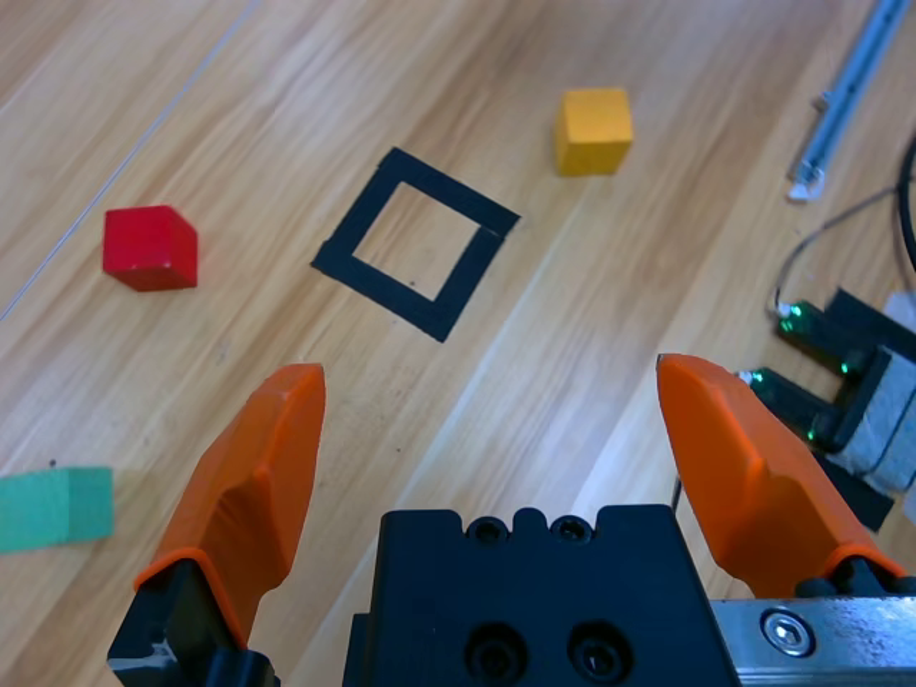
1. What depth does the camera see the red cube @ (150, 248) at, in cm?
33.1 cm
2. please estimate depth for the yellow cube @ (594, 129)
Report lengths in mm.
349 mm
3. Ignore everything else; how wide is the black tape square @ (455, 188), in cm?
10.1 cm
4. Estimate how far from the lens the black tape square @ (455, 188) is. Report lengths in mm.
383 mm
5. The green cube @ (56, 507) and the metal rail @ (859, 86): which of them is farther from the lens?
The metal rail
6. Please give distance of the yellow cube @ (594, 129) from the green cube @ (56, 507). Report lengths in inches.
14.9 in
